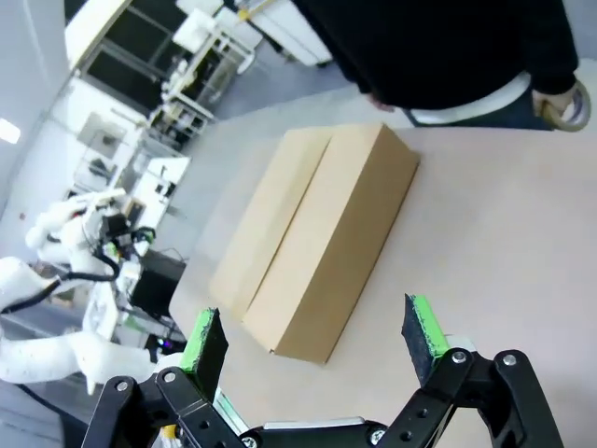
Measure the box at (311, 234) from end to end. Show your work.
Actual size ≈ 33.5 cm
Edge pixels: (259, 341), (366, 125)
Size in the image = √((366 − 259)² + (341 − 125)²) = 241 px
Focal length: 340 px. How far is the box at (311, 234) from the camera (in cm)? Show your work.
Distance from the camera = focal length × actual size / size in the image = 340 × 33.5 / 241 = 47.3 cm
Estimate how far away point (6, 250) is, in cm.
368.3
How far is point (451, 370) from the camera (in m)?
0.087
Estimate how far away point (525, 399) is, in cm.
6.9
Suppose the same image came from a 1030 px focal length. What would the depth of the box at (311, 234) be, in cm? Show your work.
Distance from the camera = focal length × actual size / size in the image = 1030 × 33.5 / 241 = 143.2 cm
